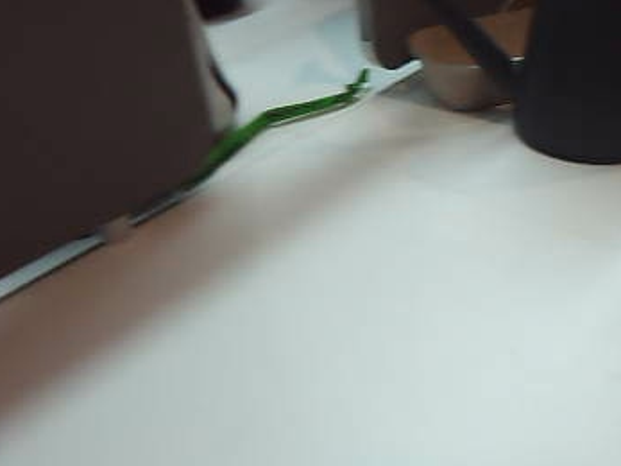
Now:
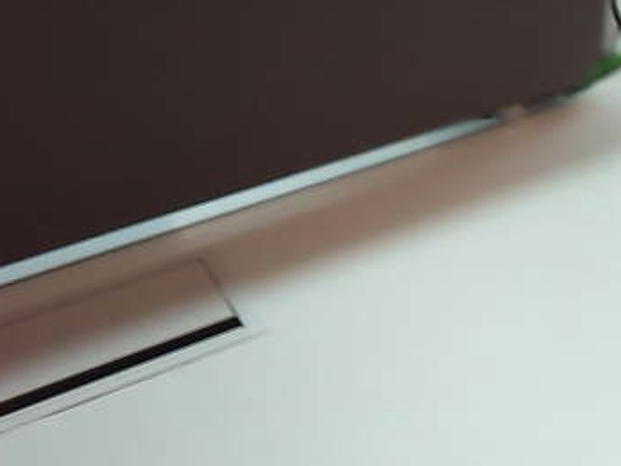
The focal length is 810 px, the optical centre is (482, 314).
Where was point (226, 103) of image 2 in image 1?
out of view
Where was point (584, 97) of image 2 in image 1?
[209, 187]
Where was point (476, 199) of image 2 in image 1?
[88, 355]
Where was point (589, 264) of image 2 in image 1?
[254, 411]
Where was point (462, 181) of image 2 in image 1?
[64, 334]
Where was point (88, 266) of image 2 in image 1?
out of view
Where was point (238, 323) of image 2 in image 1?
out of view
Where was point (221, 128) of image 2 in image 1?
out of view
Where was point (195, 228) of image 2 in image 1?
out of view
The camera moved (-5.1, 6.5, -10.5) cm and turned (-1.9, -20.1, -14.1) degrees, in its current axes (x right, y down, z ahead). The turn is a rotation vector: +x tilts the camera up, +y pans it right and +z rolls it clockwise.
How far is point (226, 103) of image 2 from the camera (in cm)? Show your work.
Match in image 1: out of view, so can't triangulate
Estimated depth ≈ 59.5 cm
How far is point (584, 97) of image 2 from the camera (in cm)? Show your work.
Match in image 1: (209, 187)
Lens distortion: small
Corrected for the turn = (209, 187) rotated by (1.9, 20.1, 14.1) degrees = (540, 140)
Disparity in x = 540 − 584 = -44 px
Pixels from centre = 540 − 482 = 58 px
Depth = (focal length × move right − pixels from centre × move ahead) ÷ disparity = (810 × (-5.1) − 58 × (-10.5)) ÷ (-44) = (-4131 − (-609)) ÷ (-44) = -3522 ÷ (-44) = 80.0 cm
